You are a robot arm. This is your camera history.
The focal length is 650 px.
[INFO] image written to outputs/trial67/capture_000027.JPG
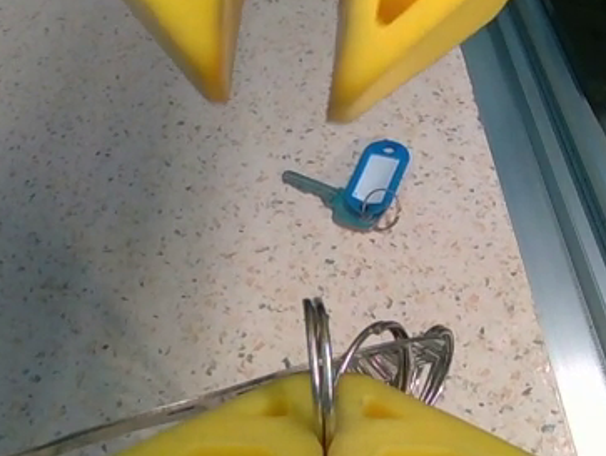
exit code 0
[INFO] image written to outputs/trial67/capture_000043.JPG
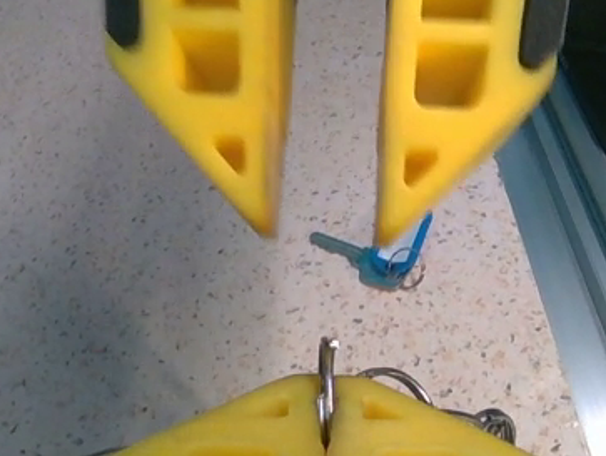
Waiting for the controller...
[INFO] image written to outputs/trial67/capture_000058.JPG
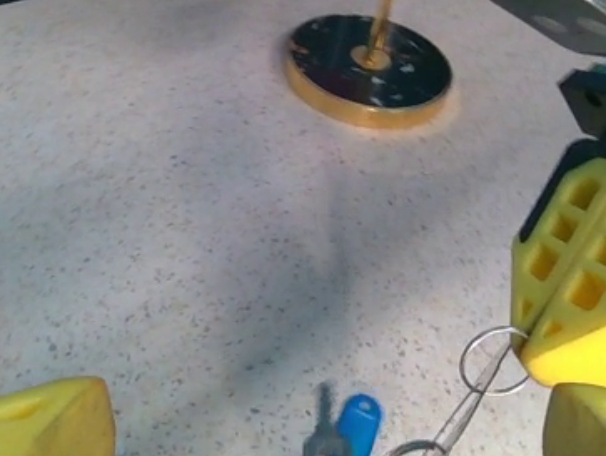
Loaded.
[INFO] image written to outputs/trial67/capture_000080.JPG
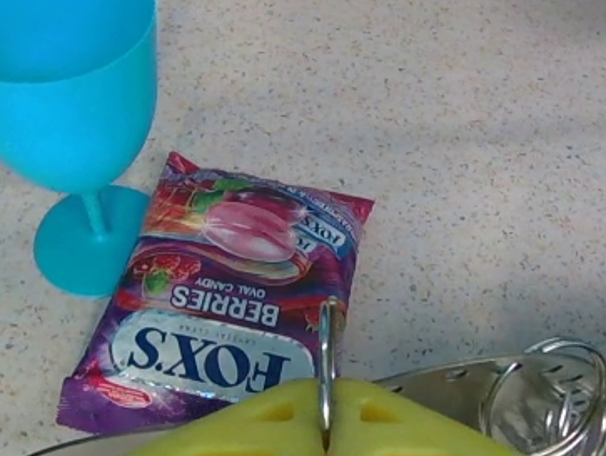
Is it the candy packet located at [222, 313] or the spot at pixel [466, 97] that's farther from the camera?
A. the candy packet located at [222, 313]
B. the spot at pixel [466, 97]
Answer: B
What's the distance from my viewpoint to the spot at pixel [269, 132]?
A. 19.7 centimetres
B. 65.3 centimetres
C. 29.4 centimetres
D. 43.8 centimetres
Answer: D
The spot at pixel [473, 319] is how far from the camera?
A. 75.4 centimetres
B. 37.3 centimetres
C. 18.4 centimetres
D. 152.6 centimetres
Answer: B
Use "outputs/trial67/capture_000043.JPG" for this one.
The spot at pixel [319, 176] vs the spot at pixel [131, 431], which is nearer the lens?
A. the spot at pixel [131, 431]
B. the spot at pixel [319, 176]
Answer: A
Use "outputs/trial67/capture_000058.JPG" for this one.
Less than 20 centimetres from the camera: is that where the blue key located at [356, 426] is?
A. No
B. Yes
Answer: A
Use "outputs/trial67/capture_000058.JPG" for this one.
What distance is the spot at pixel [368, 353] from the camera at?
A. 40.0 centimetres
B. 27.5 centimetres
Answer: A
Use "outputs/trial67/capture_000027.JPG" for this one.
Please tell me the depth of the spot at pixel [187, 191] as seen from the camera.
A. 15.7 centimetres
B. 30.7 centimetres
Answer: B
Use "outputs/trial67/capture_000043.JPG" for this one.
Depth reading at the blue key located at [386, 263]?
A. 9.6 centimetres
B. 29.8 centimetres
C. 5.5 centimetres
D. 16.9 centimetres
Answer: B
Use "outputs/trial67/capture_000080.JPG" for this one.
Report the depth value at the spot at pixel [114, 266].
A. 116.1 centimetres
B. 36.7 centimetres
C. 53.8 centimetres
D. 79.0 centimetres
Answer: B
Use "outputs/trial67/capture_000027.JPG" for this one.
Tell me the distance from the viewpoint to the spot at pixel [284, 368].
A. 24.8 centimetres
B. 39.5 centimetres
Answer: A
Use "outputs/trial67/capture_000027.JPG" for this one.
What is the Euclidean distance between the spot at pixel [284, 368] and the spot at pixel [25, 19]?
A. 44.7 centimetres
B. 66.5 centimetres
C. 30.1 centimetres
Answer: C
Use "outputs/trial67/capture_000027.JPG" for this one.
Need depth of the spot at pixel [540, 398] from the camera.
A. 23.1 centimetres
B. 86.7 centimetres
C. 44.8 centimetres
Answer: A
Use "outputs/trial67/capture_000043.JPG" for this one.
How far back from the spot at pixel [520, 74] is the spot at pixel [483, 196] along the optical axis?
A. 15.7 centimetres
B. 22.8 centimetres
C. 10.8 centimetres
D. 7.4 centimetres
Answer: B
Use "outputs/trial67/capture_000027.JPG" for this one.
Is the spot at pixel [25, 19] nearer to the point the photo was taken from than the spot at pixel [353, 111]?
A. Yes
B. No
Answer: B
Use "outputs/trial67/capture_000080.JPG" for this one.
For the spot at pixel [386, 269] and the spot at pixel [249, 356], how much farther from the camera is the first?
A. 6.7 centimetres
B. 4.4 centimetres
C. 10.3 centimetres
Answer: A
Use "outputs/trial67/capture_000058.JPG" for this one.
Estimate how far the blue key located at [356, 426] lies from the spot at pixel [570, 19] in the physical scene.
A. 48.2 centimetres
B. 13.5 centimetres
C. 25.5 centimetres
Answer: C
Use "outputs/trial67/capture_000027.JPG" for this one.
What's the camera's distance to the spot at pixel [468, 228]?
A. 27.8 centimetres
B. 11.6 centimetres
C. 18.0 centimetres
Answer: A
